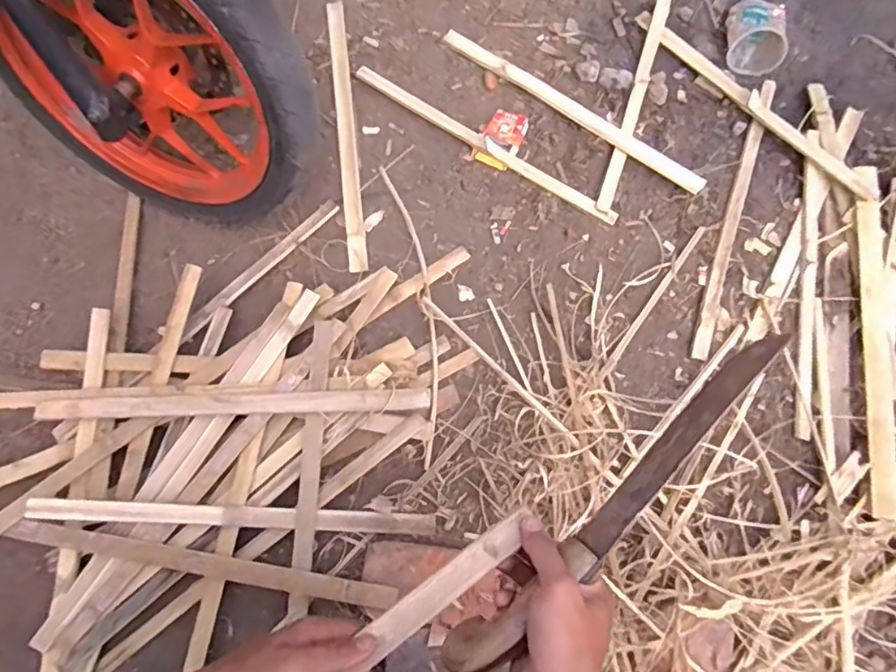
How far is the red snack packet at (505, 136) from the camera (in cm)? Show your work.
Edges: (514, 112), (490, 167)
Real size ≈ 10.1 cm
Size in pixels = sqrt((514 - 490)^2 + (167 - 112)^2) = 60 px
Focal length ≈ 560 px
Distance = focal length * real size / size in pixels = 560 * 10.1 / 60 = 94.3 cm
